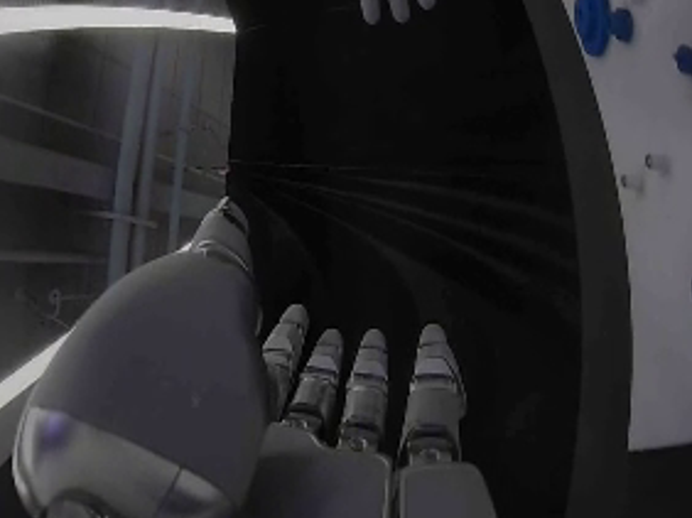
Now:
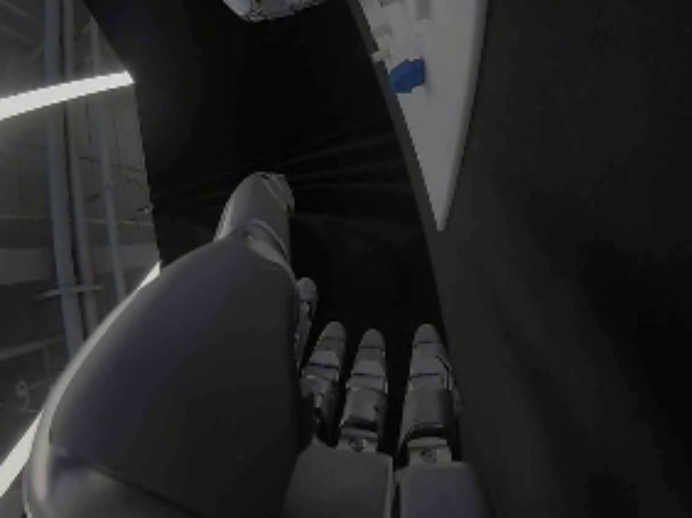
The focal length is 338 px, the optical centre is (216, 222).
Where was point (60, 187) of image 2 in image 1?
[136, 112]
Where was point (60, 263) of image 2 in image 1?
[120, 188]
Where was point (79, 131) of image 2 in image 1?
[167, 62]
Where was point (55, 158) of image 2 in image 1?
[137, 82]
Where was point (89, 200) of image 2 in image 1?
[163, 134]
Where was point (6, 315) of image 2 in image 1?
[55, 220]
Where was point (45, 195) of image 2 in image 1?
[120, 114]
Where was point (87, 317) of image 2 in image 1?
[133, 251]
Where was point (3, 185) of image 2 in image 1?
[80, 92]
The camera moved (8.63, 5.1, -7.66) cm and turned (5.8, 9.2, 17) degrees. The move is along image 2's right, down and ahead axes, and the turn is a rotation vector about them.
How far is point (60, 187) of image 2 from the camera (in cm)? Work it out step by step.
In image 1: (136, 112)
Lens distortion: too large to triangulate
Estimated depth ≈ 225.1 cm
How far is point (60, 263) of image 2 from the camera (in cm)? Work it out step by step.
In image 1: (120, 188)
Lens distortion: too large to triangulate
Estimated depth ≈ 213.3 cm
